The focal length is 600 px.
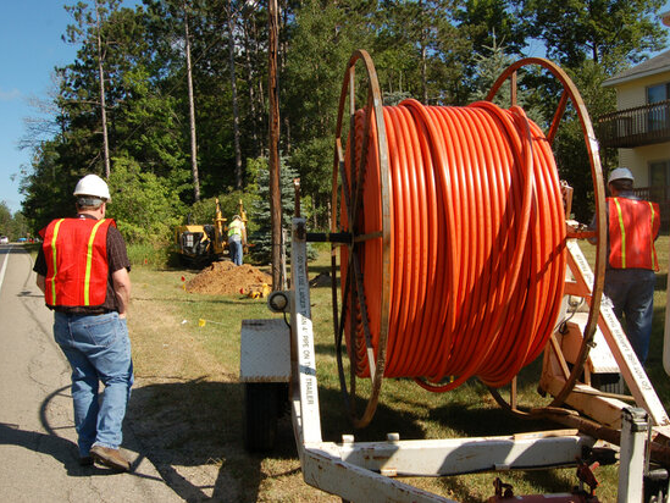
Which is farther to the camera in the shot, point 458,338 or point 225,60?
point 225,60

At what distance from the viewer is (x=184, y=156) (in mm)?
44285

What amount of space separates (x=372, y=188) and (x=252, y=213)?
1809cm

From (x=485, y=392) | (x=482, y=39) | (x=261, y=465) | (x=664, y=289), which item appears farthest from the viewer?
(x=482, y=39)

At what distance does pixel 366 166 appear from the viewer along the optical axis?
165 inches

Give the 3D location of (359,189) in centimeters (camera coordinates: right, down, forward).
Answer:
(17, -42, 412)

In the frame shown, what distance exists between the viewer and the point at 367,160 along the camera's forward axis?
13.6 feet

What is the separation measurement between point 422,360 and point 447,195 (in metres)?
1.06

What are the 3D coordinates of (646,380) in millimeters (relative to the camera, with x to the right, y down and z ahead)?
(1789, 740, 3448)

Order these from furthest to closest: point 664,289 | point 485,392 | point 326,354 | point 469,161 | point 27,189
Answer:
point 27,189 > point 664,289 > point 326,354 > point 485,392 > point 469,161

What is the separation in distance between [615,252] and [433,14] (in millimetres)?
35388

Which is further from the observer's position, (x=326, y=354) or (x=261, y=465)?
(x=326, y=354)

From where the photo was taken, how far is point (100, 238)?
4.32 m

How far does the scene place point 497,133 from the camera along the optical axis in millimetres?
3864

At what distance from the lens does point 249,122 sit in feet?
138

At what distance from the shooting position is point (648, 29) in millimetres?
42430

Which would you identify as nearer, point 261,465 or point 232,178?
point 261,465

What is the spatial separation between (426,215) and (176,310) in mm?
9101

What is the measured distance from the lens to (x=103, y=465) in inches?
177

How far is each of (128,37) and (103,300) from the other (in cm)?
4065

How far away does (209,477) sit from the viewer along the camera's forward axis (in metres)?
4.27

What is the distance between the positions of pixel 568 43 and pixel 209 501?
159 ft

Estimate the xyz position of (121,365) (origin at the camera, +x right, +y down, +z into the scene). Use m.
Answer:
(-1.59, 0.85, 4.47)
